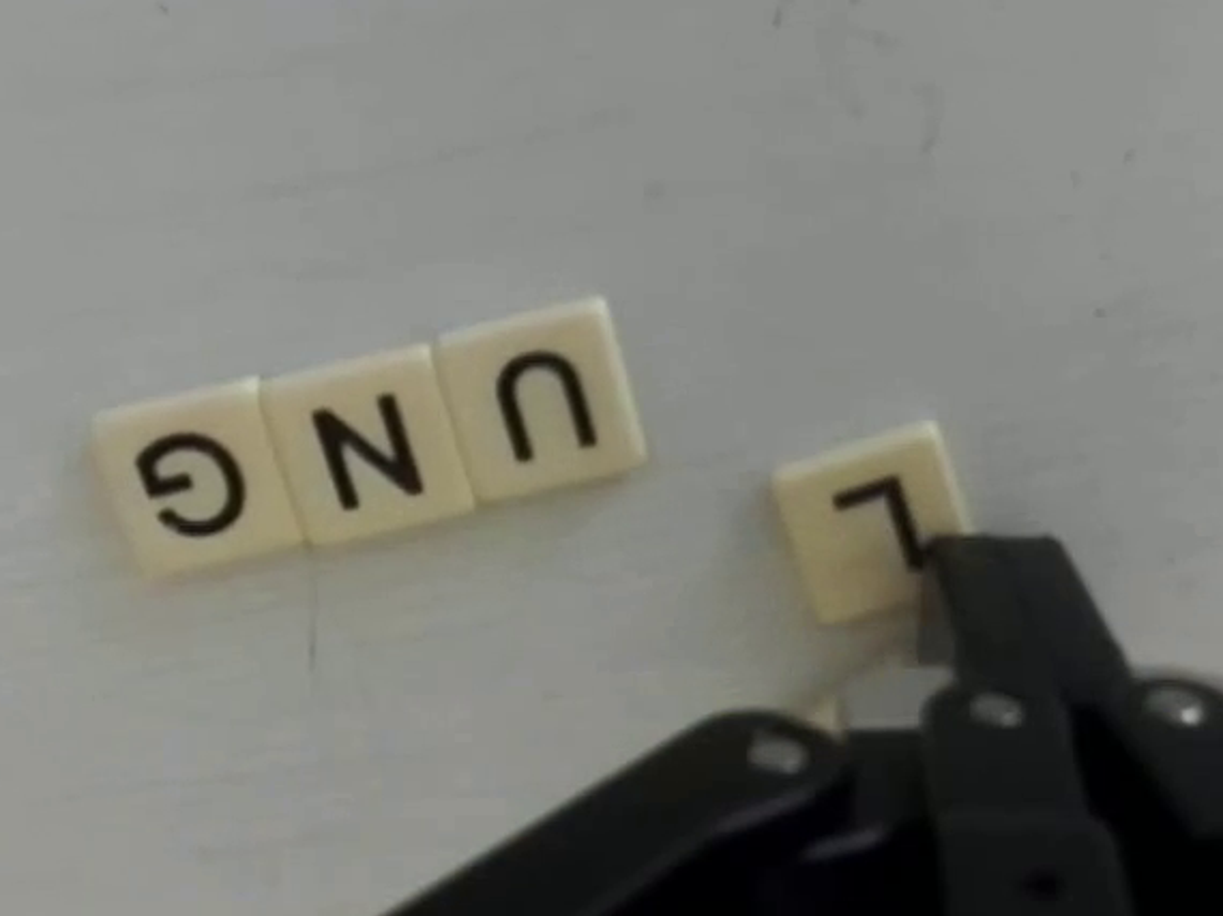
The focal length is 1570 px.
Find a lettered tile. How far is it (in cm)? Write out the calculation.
Pixel: (870, 498)
Edge pixels: (792, 553), (959, 497)
Apparent size = sqrt((959 - 792)**2 + (553 - 497)**2) = 176 px
True size ~ 1.9 cm
Distance from the camera = focal length * true size / apparent size = 1570 * 1.9 / 176 = 16.9 cm
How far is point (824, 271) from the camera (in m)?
0.164
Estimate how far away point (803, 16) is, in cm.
15.5
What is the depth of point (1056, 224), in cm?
16.2
